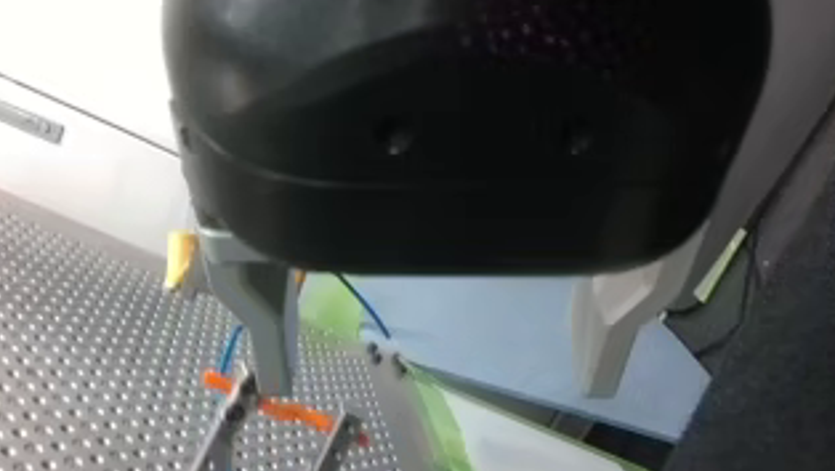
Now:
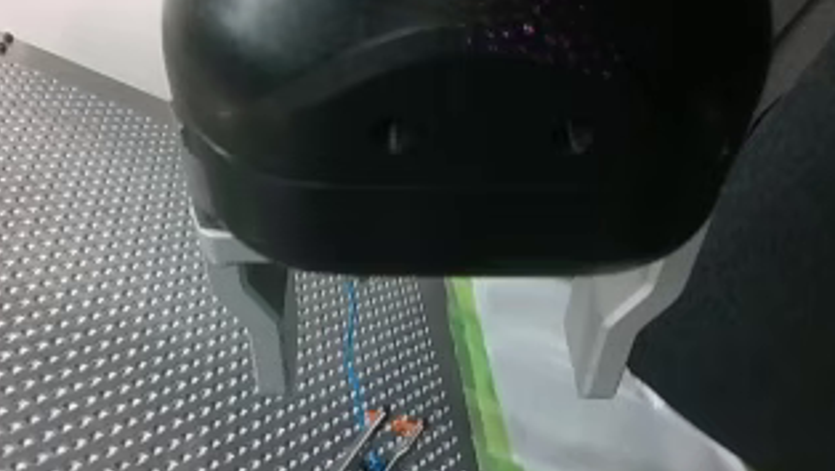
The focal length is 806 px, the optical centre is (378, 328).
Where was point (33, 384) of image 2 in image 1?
out of view
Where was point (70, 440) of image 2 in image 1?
out of view
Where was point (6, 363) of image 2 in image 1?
out of view
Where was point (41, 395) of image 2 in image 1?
out of view
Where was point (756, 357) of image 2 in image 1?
out of view
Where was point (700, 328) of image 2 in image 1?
out of view
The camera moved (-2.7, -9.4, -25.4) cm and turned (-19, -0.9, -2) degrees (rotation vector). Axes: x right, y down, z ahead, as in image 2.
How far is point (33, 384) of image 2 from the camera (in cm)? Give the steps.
In image 1: out of view, so can't triangulate
Depth ≈ 54.3 cm
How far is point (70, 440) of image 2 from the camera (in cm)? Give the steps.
In image 1: out of view, so can't triangulate
Depth ≈ 52.3 cm
